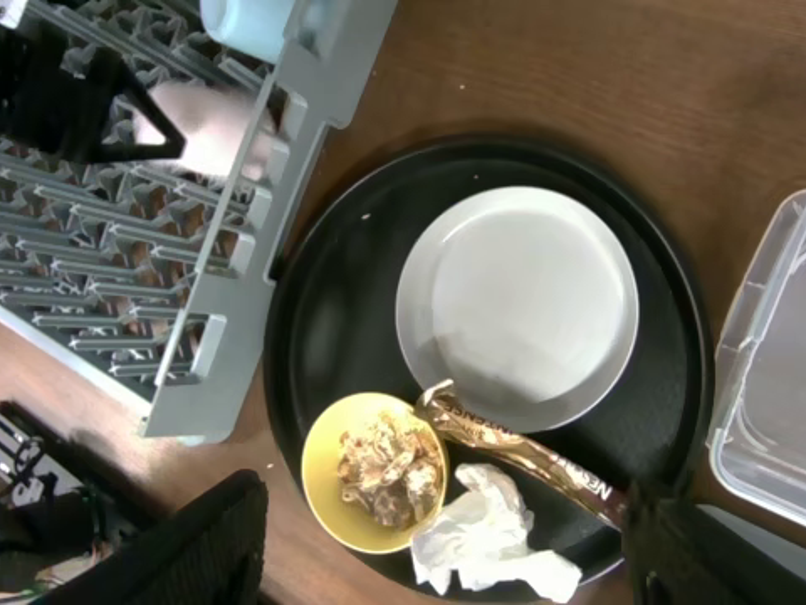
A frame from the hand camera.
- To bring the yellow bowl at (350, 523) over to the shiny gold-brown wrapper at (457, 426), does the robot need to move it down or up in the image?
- Up
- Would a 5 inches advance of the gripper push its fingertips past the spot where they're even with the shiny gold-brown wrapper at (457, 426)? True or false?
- False
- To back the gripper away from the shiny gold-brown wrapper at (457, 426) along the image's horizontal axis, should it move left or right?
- Left
